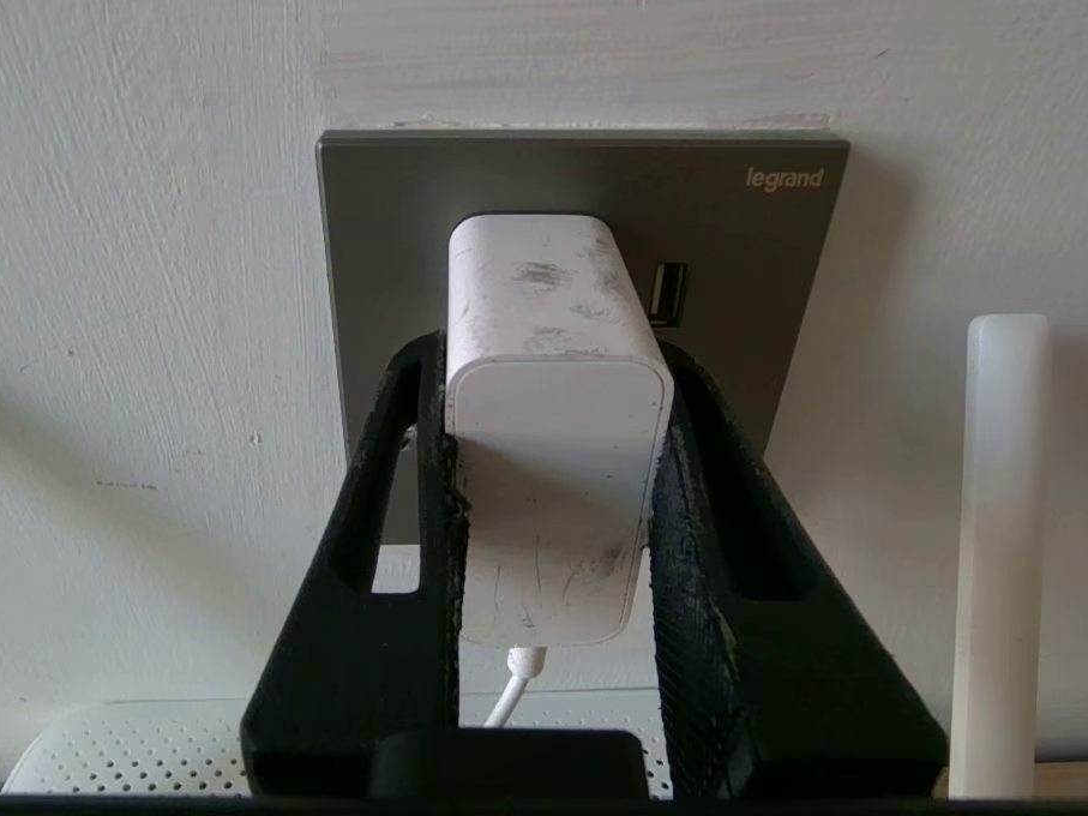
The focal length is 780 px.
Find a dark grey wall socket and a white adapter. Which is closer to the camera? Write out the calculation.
Dark grey wall socket: pixel (763, 252), depth ~ 14.0 cm
White adapter: pixel (553, 431), depth ~ 10.4 cm
Depths: 10.4 < 14.0
Answer: white adapter
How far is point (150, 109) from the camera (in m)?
0.128
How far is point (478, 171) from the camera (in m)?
0.129
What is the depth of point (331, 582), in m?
0.082
